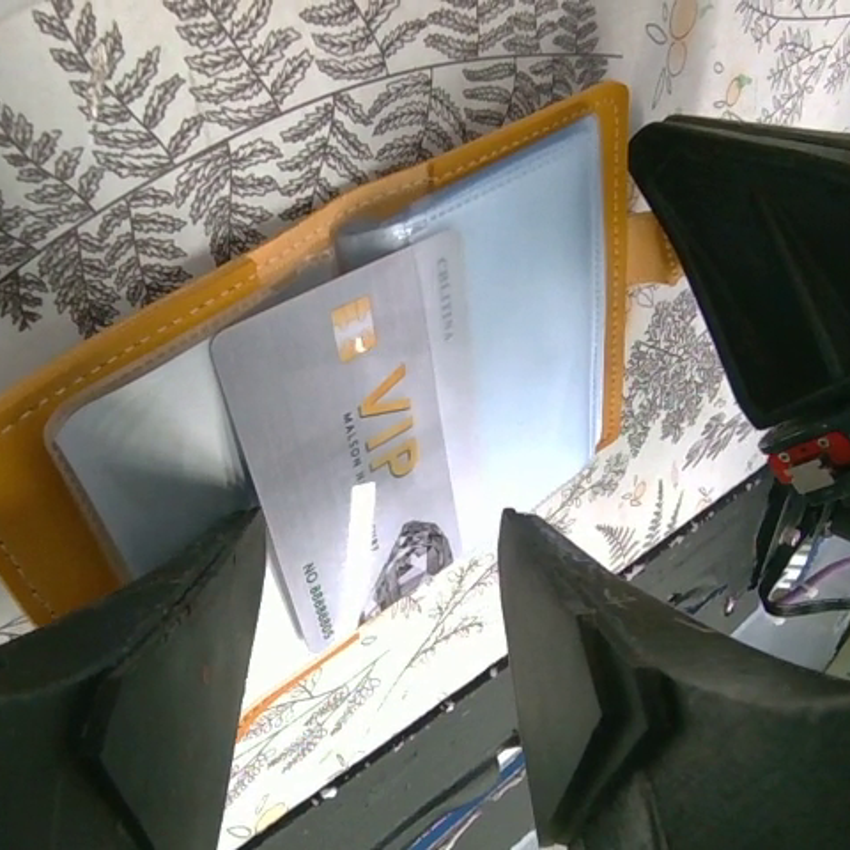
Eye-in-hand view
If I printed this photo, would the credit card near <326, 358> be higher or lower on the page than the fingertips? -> Higher.
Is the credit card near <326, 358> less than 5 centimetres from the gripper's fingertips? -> Yep.
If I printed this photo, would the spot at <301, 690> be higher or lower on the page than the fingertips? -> Lower.
